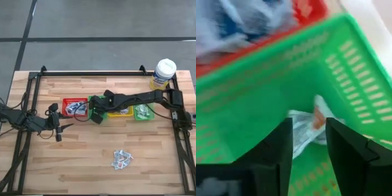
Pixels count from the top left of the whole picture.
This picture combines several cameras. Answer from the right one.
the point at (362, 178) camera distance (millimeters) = 63
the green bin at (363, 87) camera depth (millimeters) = 157
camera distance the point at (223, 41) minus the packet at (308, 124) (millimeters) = -40
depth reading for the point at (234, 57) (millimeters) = 116
